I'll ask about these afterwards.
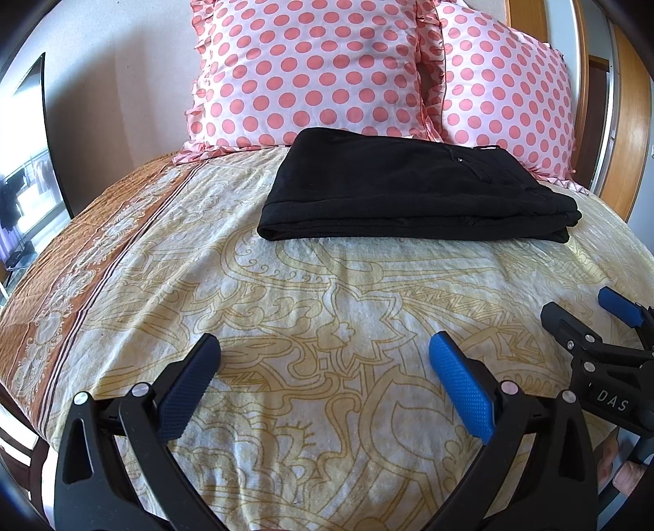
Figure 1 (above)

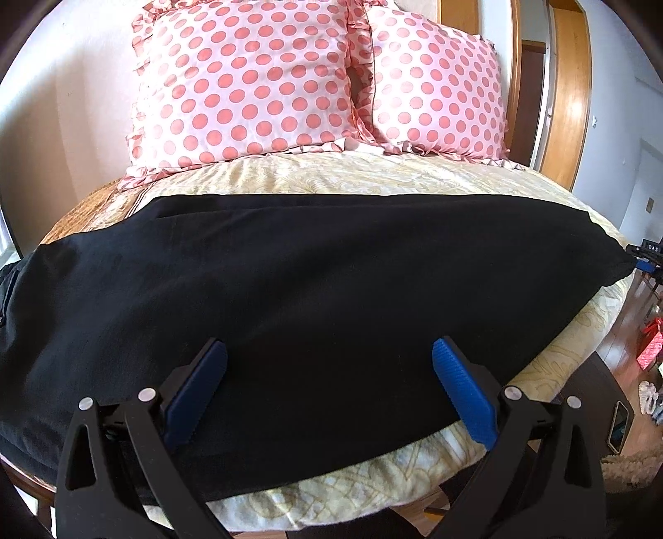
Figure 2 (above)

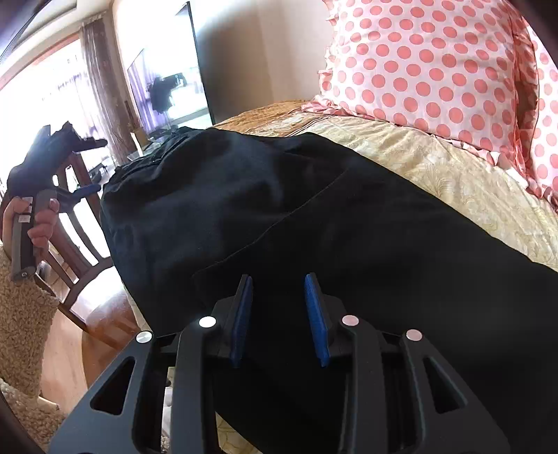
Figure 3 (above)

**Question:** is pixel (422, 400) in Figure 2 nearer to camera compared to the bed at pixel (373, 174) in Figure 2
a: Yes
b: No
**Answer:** a: Yes

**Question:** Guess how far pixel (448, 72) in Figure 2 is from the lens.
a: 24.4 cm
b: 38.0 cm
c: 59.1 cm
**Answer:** b: 38.0 cm

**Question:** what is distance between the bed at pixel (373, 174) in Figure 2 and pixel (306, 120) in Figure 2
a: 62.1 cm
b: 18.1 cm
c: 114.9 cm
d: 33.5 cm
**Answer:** b: 18.1 cm

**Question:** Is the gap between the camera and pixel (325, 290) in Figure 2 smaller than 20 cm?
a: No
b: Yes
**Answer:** b: Yes

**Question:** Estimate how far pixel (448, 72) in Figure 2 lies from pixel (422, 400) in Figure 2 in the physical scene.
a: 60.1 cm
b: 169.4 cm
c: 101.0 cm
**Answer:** a: 60.1 cm

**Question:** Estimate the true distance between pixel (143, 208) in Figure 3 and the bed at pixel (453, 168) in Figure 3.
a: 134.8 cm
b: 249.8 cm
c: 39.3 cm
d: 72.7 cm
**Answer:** c: 39.3 cm

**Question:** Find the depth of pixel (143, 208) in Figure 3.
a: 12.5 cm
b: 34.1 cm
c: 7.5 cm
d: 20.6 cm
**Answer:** d: 20.6 cm

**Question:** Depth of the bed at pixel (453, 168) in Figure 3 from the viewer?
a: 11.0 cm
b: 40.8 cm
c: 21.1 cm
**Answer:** c: 21.1 cm

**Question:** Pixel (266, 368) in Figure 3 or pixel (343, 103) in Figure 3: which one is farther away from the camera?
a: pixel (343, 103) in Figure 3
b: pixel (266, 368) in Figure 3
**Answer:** a: pixel (343, 103) in Figure 3

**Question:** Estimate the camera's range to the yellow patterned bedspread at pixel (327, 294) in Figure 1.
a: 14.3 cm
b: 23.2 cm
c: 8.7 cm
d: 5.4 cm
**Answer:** a: 14.3 cm

